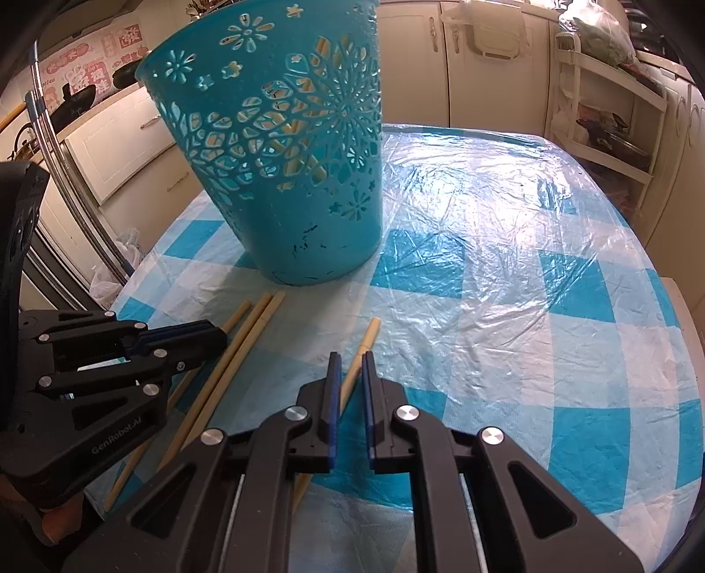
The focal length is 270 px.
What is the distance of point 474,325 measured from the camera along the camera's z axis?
0.133m

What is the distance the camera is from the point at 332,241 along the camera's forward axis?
0.147 metres

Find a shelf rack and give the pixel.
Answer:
[617,132]

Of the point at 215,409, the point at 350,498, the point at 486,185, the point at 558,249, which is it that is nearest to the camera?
the point at 350,498

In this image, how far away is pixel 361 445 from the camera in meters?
0.105

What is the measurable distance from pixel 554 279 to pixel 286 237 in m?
0.166

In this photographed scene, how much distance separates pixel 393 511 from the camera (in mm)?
83

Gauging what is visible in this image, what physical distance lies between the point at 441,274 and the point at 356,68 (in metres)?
0.124

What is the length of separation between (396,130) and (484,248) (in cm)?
24.3

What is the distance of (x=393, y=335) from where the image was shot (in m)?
0.139

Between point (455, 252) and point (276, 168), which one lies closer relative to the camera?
point (276, 168)

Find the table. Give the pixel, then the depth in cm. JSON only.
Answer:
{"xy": [551, 264], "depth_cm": 14.8}

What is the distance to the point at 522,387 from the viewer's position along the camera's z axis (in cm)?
10.6

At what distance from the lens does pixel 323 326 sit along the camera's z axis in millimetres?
150

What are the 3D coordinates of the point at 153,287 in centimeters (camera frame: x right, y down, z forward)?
(-18.4, -0.7, 20.1)

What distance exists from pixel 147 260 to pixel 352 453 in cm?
27.7

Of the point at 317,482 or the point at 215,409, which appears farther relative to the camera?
the point at 215,409

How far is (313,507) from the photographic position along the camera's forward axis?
8.9 cm

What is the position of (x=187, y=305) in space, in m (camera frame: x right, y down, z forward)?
(-0.125, 0.008, 0.179)
